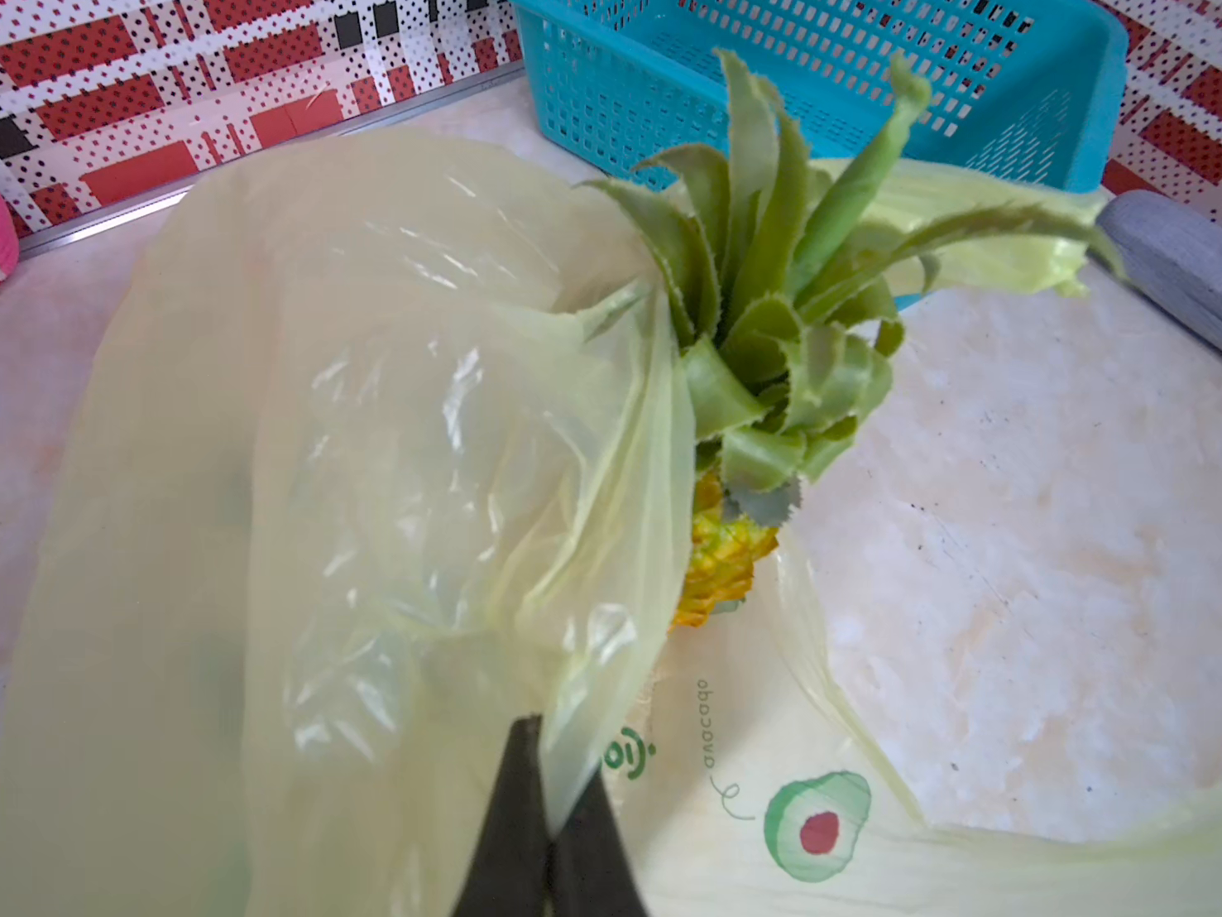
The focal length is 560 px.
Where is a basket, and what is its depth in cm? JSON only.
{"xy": [626, 7], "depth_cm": 46.0}
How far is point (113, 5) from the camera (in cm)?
32.2
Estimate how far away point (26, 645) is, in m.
0.241
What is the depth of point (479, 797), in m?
0.116
